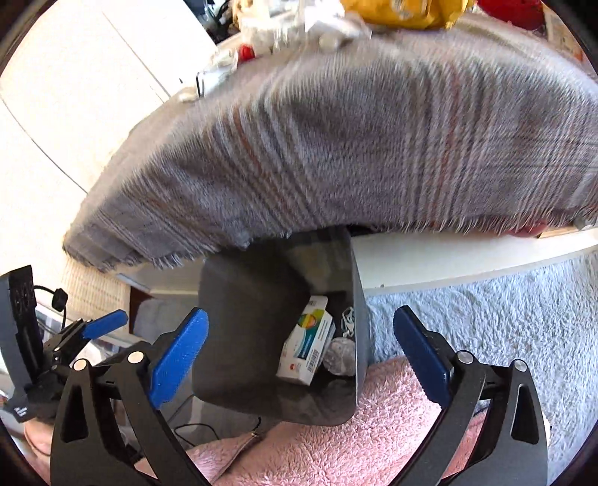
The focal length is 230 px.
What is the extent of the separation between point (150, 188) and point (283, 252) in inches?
7.49

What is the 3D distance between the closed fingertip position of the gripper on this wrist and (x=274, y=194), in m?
0.087

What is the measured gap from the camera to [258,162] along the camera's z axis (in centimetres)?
13.9

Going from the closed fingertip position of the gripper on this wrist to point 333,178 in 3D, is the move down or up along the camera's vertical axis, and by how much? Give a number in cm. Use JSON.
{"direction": "up", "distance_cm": 8.2}

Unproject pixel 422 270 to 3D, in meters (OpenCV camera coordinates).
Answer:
(0.210, 0.041, 0.347)

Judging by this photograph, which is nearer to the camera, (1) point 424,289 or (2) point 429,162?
(2) point 429,162

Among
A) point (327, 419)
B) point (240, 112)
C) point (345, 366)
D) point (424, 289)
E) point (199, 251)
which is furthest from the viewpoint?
point (424, 289)

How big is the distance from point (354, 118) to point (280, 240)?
0.176 meters

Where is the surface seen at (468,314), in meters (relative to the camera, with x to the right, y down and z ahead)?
(0.303, 0.122, 0.315)

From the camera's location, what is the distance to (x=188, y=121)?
0.150 meters

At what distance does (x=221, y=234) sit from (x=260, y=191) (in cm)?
8.4

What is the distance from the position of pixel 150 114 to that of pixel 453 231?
760mm

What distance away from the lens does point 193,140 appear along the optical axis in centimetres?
12.8

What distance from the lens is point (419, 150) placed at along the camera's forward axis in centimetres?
11.7

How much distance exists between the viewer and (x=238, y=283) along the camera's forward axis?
1.090 feet

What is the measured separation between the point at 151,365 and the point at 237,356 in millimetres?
278

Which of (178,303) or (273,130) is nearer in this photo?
(273,130)

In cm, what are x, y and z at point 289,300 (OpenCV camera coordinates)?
(-1.5, 9.8, 41.0)

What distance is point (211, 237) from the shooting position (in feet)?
0.774

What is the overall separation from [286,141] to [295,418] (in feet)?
0.729

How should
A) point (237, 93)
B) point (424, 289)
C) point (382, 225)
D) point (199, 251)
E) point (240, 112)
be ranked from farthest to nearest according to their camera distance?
point (424, 289) > point (199, 251) > point (382, 225) > point (237, 93) > point (240, 112)

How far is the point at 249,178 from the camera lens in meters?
0.154

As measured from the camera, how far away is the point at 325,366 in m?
0.336

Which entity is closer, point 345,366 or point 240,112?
point 240,112

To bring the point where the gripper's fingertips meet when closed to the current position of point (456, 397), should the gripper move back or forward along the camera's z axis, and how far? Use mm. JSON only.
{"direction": "back", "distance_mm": 86}

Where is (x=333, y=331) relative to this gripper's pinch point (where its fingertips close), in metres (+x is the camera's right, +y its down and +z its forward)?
(0.060, 0.111, 0.251)

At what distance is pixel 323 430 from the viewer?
0.189m
